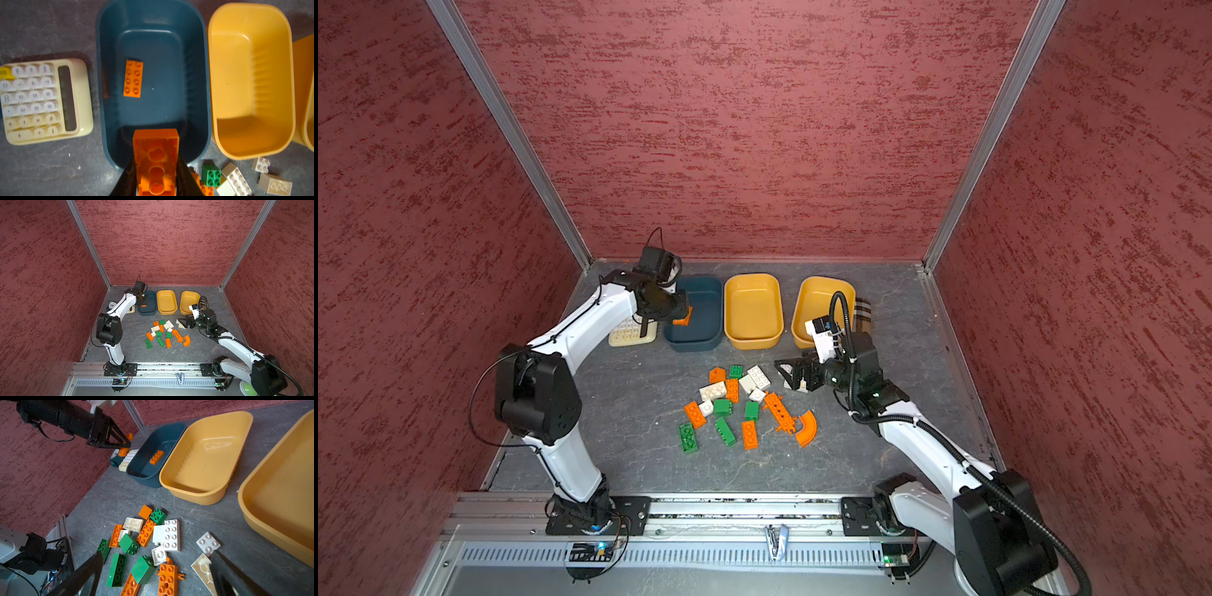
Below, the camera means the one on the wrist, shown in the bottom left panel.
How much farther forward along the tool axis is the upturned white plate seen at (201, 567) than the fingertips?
~5.7 cm

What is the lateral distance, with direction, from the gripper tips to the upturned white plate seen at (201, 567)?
right by 8.0 cm

